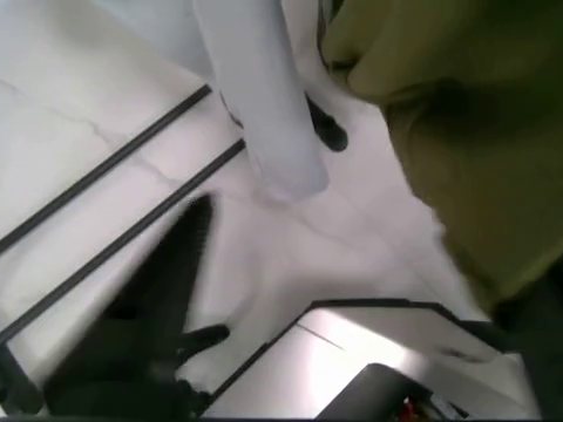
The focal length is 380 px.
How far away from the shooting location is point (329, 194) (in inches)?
28.64

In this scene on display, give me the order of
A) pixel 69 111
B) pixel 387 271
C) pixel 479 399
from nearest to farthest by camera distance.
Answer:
pixel 479 399 → pixel 387 271 → pixel 69 111

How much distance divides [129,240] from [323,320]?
0.453m

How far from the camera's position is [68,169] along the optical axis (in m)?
0.774

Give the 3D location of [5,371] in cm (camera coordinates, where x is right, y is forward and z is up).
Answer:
(-45.8, 65.9, -26.7)

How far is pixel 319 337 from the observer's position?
42.1cm

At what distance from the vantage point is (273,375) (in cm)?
42.6

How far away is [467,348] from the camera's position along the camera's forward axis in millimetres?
409

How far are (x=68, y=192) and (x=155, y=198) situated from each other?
0.170 m

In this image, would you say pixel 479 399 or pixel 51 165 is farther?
pixel 51 165

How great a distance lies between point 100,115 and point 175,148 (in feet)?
0.577

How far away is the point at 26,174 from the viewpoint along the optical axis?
77.7cm

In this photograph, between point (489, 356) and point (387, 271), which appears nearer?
point (489, 356)

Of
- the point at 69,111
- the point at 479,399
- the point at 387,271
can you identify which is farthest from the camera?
the point at 69,111

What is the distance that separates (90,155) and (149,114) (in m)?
0.140

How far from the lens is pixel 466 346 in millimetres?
410

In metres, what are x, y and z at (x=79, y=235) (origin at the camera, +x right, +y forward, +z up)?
(-0.378, 0.739, -0.046)

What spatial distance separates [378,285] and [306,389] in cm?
31.4

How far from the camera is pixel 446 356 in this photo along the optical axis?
15.93 inches

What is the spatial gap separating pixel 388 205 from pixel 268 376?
16.25 inches

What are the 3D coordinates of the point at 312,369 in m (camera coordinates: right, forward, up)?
(0.035, 0.416, -0.175)

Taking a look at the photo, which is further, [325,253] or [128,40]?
[128,40]

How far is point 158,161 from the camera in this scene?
0.766 m
